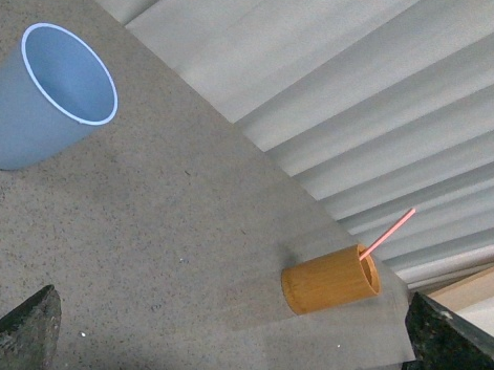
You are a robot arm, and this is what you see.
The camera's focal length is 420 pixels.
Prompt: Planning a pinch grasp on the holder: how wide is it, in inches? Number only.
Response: 2.9

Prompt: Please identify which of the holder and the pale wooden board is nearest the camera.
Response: holder

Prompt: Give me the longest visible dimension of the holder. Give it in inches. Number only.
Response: 5.7

